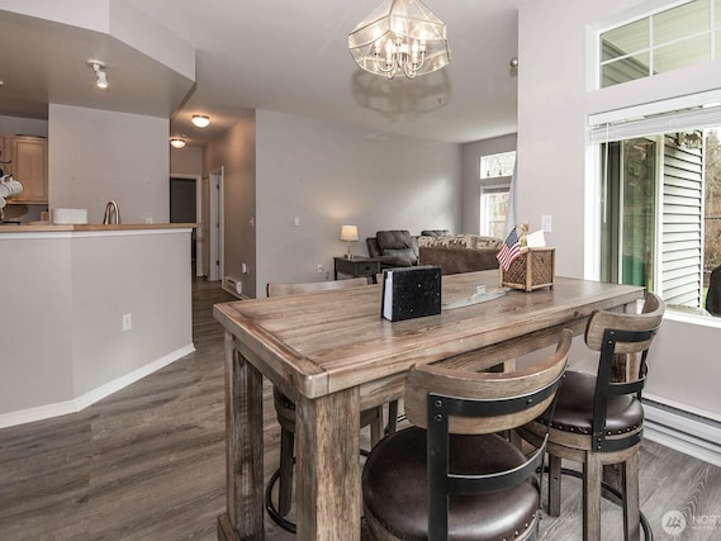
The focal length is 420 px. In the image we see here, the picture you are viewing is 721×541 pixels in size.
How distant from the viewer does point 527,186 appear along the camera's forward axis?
2.84 metres

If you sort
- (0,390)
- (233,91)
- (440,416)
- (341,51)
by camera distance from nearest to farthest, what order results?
(440,416) → (0,390) → (341,51) → (233,91)

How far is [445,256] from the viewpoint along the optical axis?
4589mm

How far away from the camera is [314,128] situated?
6267mm

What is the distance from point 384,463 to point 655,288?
7.56 ft

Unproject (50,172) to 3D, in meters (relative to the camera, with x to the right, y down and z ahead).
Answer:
(-3.23, -1.02, 4.52)

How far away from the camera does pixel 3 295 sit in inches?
99.9

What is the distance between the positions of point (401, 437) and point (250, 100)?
5093 mm

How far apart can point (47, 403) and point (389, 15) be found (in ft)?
9.58

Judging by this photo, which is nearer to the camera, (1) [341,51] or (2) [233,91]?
(1) [341,51]

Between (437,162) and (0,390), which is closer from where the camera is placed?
(0,390)

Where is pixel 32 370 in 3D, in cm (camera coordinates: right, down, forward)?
(-199, 61, 263)

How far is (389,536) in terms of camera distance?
34.8 inches

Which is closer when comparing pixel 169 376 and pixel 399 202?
pixel 169 376

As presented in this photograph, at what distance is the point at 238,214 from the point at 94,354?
3.94 m

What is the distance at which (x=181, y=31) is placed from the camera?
336cm

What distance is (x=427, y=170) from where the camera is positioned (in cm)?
758

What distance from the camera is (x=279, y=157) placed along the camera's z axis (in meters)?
5.95

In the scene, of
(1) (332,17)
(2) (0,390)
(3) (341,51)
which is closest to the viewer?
(2) (0,390)

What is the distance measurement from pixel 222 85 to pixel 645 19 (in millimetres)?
3981

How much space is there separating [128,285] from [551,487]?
9.93 ft

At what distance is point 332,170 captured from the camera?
648cm

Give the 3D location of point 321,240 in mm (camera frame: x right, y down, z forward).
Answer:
(-587, -460, 6417)
